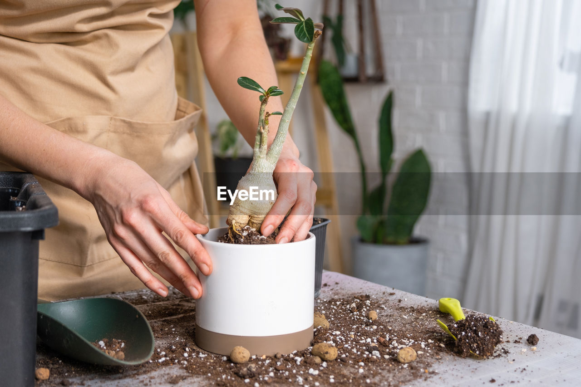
Straight-line distance, the desert rose plant at (261, 147) to the green plastic scoop at (95, 328): 0.274 metres.
Looking through the camera, the desert rose plant at (261, 147) is about 0.945 metres away.
The range from the camera to the white ceramic pot at (256, 297) is 0.916 metres.
Seen from the camera, the green plastic scoop at (95, 328) lies at a depth of 0.964 metres.
